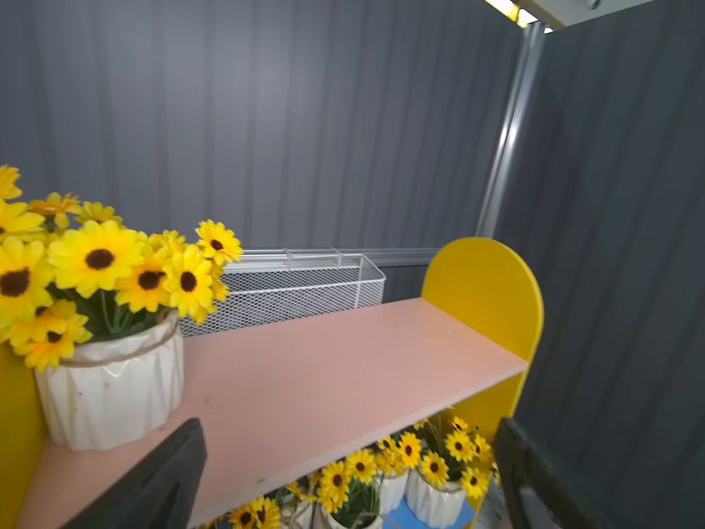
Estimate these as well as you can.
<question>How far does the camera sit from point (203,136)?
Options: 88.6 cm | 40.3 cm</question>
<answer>40.3 cm</answer>
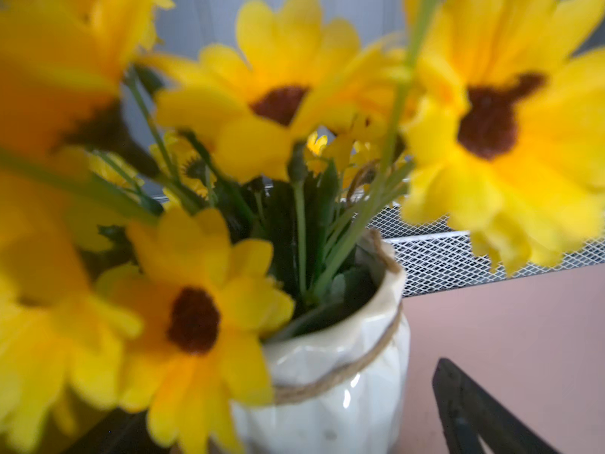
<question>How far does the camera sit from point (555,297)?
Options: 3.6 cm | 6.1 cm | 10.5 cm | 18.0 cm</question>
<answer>18.0 cm</answer>
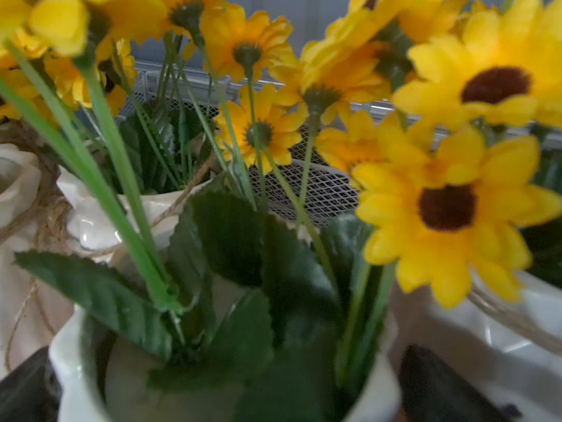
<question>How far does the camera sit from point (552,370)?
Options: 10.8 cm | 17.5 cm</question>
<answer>10.8 cm</answer>
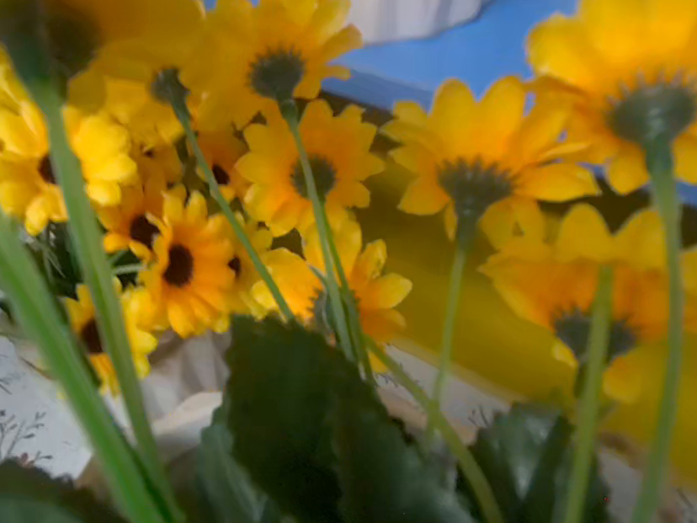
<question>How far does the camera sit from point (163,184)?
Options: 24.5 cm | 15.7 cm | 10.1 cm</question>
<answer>15.7 cm</answer>
